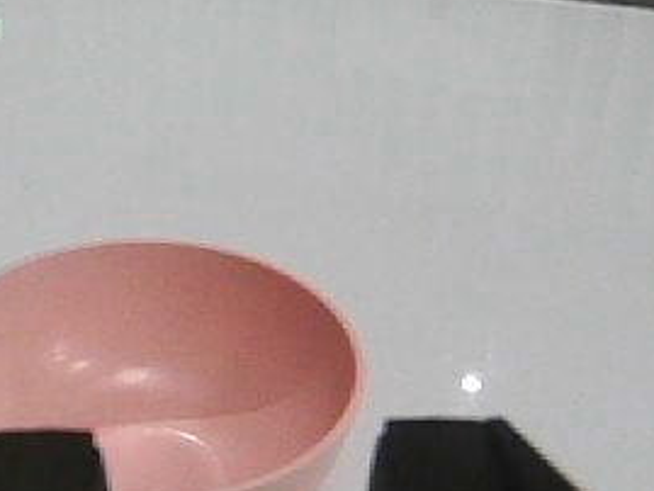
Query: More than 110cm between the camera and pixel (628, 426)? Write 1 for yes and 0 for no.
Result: 0
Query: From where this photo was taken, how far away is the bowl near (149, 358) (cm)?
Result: around 42.8cm
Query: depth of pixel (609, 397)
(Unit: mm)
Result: around 476mm
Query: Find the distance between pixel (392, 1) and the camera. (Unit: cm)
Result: around 85.4cm
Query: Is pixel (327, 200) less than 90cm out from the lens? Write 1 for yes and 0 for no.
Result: 1
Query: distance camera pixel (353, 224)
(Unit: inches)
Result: around 22.4in
